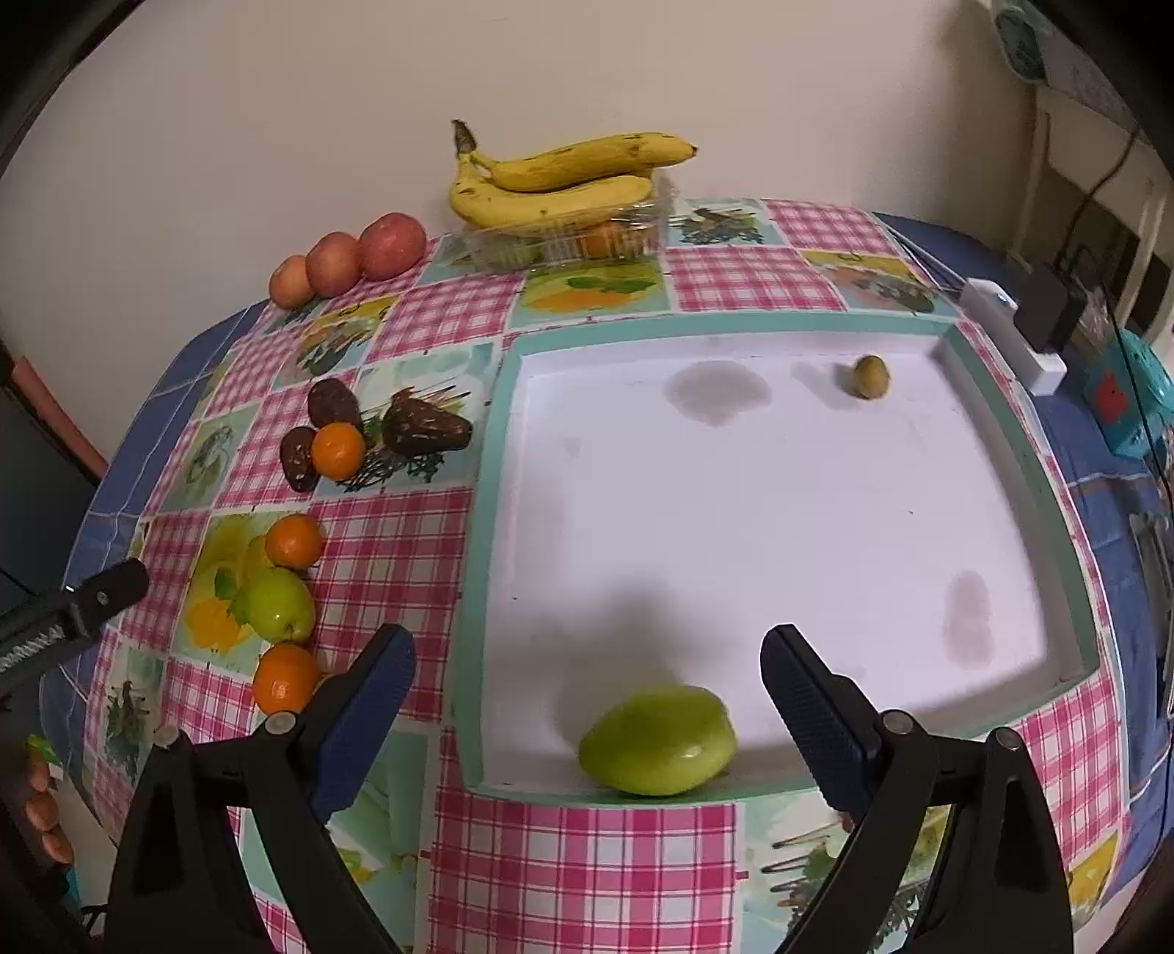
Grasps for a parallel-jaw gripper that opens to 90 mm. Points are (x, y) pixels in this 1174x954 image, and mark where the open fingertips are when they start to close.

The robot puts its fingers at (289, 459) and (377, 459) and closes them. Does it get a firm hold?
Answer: Yes

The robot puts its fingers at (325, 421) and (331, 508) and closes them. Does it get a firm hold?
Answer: No

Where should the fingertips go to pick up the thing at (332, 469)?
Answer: [[282, 497], [377, 423]]

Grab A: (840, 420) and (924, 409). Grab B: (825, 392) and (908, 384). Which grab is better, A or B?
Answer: B

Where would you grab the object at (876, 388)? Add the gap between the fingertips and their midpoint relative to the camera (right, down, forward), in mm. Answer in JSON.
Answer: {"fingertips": [[839, 385], [893, 385]], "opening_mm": 39, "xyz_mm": [164, -69, 217]}

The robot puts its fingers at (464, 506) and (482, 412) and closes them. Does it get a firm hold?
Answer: No

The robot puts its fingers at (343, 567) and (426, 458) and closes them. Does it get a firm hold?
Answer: No

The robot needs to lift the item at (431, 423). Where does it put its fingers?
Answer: [[416, 469], [437, 400]]

